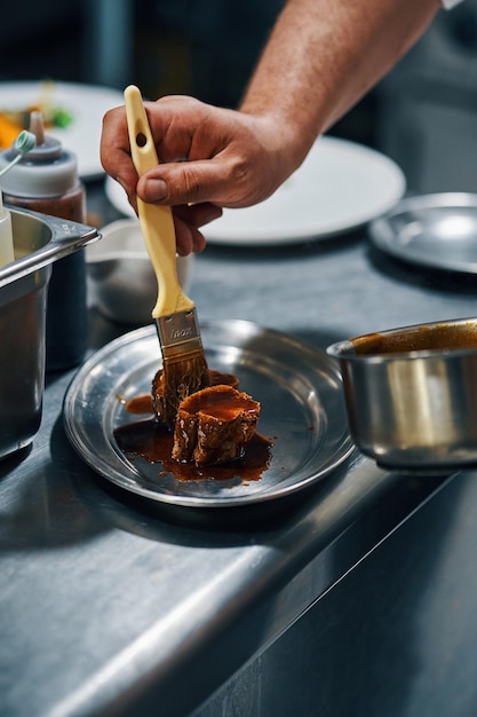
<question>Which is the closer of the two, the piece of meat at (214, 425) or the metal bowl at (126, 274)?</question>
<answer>The piece of meat</answer>
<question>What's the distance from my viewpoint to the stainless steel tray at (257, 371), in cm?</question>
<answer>103.2 centimeters</answer>
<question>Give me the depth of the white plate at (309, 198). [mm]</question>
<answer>1368 millimeters</answer>
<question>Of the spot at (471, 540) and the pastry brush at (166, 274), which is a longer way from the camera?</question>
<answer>The spot at (471, 540)</answer>
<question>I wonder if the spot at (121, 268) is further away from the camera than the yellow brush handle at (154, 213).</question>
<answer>Yes</answer>
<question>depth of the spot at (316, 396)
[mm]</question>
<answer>991 millimeters</answer>
